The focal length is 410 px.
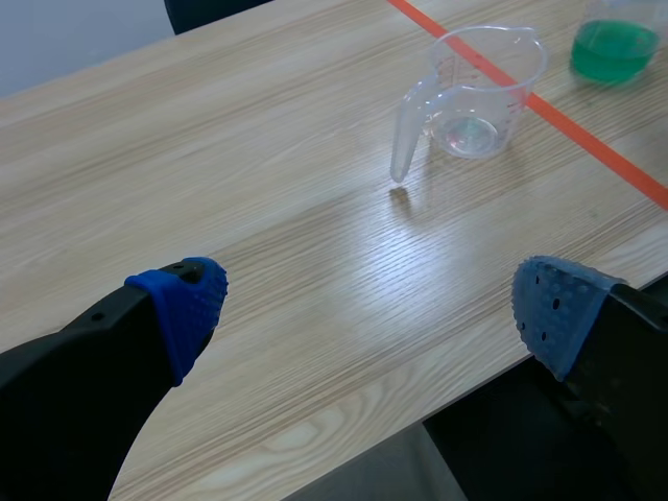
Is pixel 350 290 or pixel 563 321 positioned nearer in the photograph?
pixel 563 321

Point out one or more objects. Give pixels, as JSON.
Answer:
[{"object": "clear cup", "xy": [476, 99]}]

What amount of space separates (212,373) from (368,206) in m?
0.190

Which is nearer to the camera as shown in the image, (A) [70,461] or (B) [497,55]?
(A) [70,461]

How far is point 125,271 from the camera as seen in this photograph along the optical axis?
35.4cm

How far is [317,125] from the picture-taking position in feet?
1.419

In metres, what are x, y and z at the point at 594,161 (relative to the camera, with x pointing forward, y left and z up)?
(0.368, -0.234, 0.089)

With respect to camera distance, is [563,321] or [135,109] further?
[135,109]

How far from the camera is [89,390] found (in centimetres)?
7.3

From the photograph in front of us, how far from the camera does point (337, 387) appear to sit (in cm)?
28.2

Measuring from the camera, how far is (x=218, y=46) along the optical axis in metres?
0.540

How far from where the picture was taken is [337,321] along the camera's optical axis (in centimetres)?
30.9

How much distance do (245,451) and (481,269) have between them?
21.6cm

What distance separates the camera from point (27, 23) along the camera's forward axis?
0.636 metres

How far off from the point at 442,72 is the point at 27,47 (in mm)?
660

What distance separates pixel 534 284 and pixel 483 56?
0.336 meters

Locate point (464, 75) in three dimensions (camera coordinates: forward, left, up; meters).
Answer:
(0.386, -0.122, 0.174)

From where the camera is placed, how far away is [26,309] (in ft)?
1.127
